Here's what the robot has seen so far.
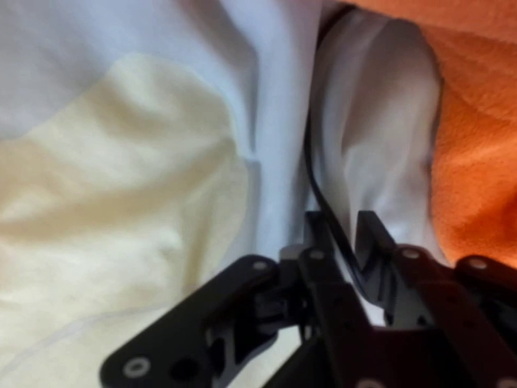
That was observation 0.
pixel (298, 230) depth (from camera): 18.3 cm
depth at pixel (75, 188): 15.5 cm
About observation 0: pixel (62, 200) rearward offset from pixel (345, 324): 6.8 cm
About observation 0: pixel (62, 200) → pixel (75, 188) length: 0.6 cm
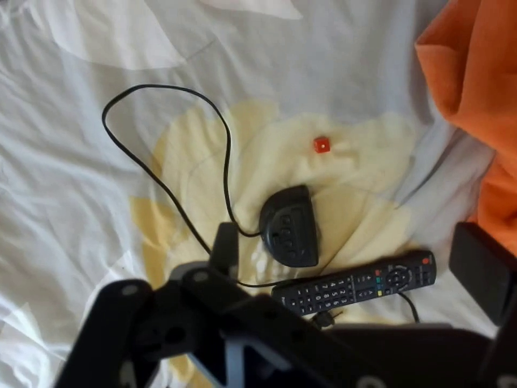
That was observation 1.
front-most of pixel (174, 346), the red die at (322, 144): Pixel (174, 346)
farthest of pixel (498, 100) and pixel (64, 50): Pixel (64, 50)
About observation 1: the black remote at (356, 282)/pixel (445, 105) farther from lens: The black remote at (356, 282)
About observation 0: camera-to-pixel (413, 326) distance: 10.4 cm
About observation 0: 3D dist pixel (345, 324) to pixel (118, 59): 12.5 cm
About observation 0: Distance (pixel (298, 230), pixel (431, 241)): 7.5 cm
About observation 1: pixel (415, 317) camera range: 52.3 cm
